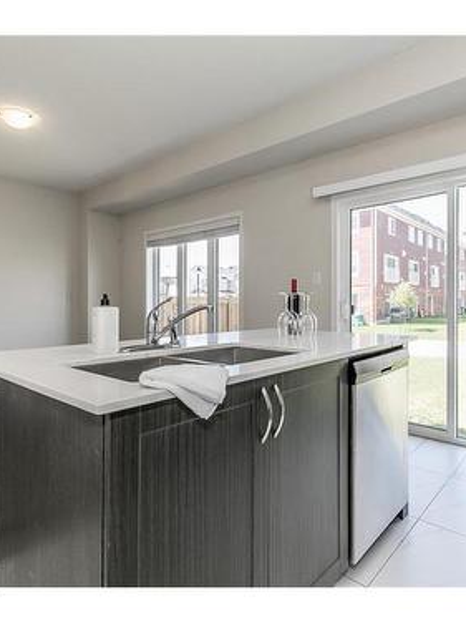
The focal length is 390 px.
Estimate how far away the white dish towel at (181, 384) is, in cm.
88.0
